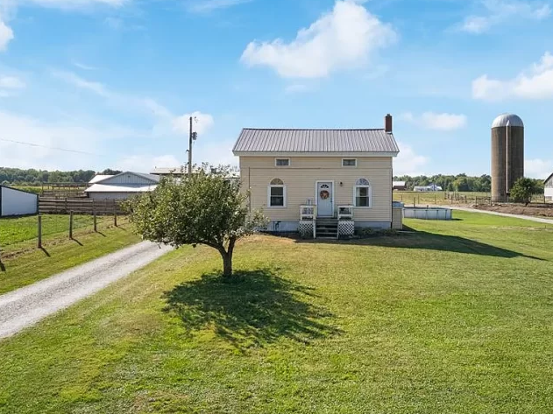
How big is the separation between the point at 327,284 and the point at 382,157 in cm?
1073

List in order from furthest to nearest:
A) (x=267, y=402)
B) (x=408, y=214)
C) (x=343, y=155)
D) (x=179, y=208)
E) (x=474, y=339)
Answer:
(x=408, y=214) → (x=343, y=155) → (x=179, y=208) → (x=474, y=339) → (x=267, y=402)

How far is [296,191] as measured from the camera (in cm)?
2143

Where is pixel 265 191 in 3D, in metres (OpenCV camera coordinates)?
(-0.56, -0.84, 21.63)

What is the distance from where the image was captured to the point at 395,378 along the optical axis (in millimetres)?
6674

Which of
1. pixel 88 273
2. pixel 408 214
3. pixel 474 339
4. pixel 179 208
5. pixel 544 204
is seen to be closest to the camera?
pixel 474 339

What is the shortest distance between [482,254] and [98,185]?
4271 cm

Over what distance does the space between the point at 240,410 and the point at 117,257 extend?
41.8ft

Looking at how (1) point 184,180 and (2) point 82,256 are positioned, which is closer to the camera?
(1) point 184,180

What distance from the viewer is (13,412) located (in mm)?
6265

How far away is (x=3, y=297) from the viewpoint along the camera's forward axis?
1181 centimetres

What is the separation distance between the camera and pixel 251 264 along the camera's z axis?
1466 centimetres

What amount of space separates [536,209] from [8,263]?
139 ft

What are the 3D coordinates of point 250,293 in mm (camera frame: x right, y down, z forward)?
(-690, 2363, 11368)

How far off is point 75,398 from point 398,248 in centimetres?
1405

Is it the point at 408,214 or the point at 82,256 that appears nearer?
the point at 82,256

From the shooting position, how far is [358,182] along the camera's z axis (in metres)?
21.1

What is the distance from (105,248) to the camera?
62.3 ft

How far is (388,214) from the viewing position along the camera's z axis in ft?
69.6

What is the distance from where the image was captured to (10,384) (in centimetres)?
702

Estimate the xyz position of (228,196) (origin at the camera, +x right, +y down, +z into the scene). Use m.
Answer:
(-1.45, -0.33, 12.73)

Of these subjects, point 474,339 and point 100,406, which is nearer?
point 100,406

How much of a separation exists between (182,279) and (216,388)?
6725mm
